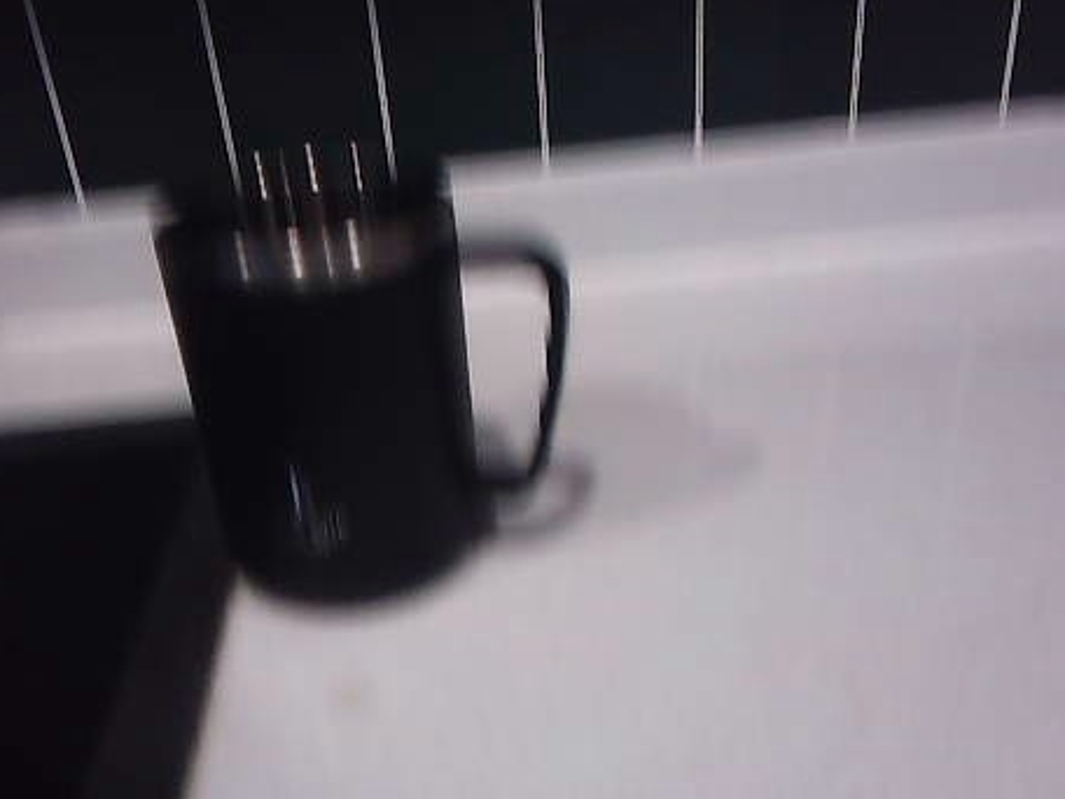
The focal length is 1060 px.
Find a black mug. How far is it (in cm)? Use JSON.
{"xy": [314, 290], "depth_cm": 26.7}
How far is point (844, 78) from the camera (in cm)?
52.4
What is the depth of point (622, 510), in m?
0.35
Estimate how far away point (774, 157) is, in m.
0.53
